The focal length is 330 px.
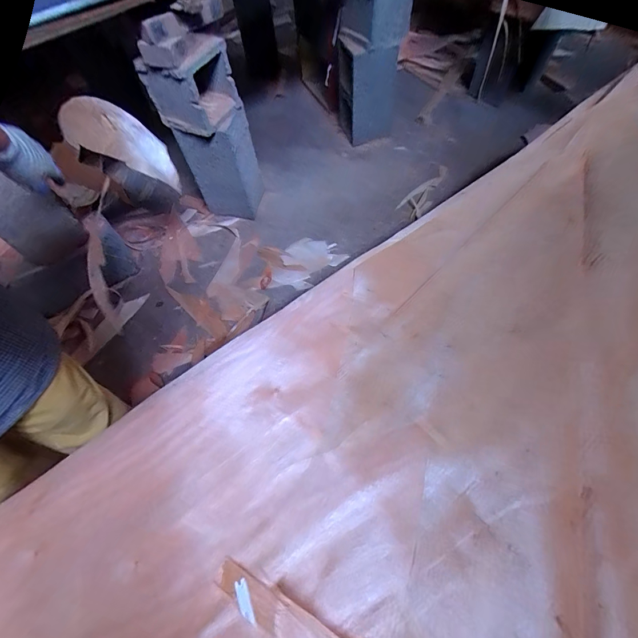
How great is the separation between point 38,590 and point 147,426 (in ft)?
0.74

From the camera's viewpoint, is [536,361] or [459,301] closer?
[536,361]

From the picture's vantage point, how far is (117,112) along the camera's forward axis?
84.5 centimetres

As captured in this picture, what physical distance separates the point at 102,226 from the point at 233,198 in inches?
18.93

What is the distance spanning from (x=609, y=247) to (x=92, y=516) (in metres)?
0.97

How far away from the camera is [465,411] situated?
0.49 meters

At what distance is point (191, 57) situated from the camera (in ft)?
3.03

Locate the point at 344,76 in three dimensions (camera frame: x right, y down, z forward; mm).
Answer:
(106, -1008, 1386)

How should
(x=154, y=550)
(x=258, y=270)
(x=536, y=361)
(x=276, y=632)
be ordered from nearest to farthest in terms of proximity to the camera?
(x=276, y=632), (x=154, y=550), (x=536, y=361), (x=258, y=270)

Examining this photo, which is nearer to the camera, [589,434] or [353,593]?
[353,593]

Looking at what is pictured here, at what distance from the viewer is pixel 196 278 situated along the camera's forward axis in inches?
50.63

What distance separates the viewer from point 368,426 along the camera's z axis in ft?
1.62

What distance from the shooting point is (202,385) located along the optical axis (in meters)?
0.55

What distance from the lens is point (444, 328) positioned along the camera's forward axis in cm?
57.5

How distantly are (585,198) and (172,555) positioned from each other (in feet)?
3.32

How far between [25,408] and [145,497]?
238 millimetres

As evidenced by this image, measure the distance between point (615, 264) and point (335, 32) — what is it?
134.8cm

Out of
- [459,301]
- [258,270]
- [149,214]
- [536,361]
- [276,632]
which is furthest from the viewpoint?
[149,214]

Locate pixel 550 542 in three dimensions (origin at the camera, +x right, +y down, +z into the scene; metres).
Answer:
(0.286, 0.277, 0.413)

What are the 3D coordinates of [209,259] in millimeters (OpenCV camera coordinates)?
(-439, -237, 1334)

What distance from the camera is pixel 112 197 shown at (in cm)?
147.9

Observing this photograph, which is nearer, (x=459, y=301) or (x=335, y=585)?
(x=335, y=585)

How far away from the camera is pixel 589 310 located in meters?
0.58
